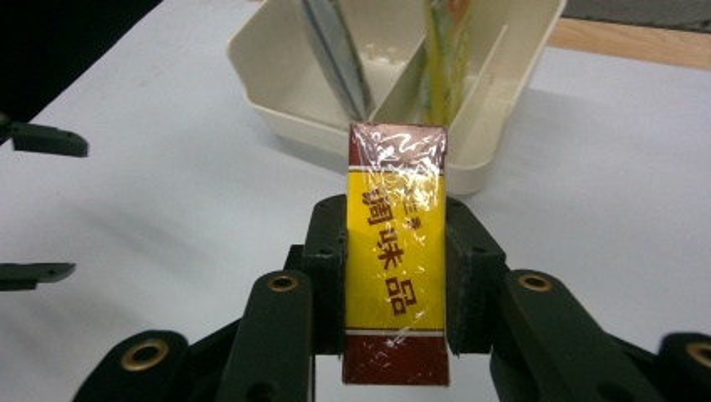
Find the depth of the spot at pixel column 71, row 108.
Depth: 46.3 centimetres.

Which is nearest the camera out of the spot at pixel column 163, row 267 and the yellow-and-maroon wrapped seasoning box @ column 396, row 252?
The yellow-and-maroon wrapped seasoning box @ column 396, row 252, by the look of it.

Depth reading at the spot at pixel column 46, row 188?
It's 39.7 centimetres away.

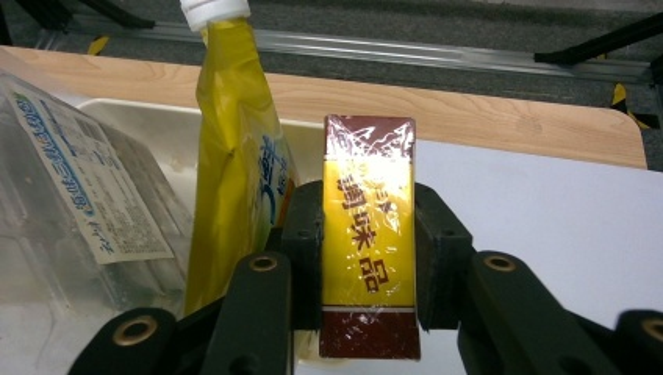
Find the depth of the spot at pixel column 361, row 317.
Depth: 8.9 centimetres.

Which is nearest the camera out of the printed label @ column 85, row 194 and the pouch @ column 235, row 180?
The pouch, by the look of it.

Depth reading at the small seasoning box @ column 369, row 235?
It's 9.1 centimetres away.

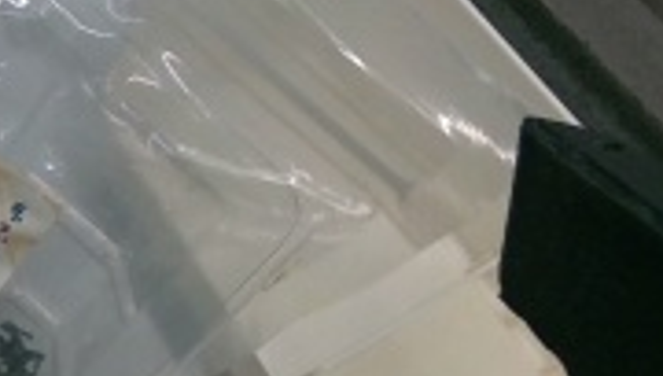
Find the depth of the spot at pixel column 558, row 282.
Depth: 9.6 centimetres.

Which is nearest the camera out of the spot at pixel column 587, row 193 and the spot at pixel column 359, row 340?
The spot at pixel column 587, row 193, by the look of it.

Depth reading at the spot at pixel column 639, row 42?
It's 151.0 centimetres away.

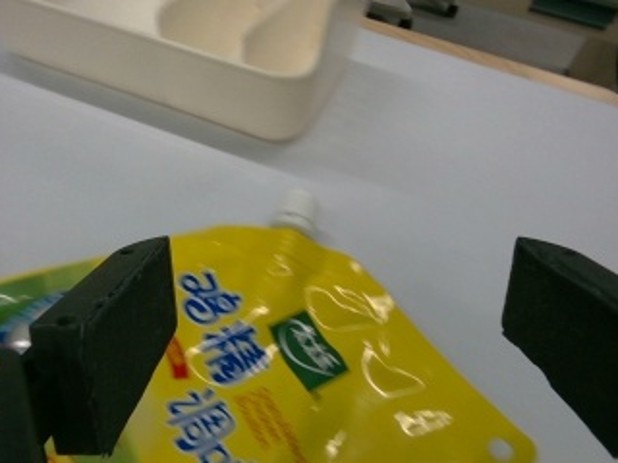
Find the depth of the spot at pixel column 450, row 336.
Depth: 18.5 centimetres.

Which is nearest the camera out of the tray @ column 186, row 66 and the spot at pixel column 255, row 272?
The spot at pixel column 255, row 272, by the look of it.

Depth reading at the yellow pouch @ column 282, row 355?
It's 15.8 centimetres away.

